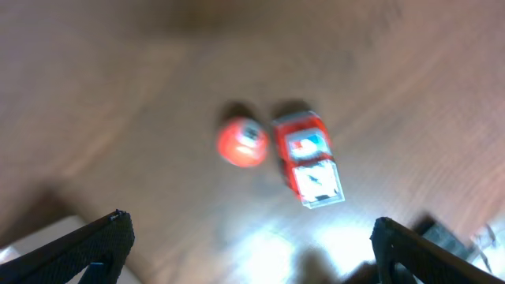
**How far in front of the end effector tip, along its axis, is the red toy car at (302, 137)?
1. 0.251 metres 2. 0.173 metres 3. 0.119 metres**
2

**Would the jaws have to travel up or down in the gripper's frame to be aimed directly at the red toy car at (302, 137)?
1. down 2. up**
1

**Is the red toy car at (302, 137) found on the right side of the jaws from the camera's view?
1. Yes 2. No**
1

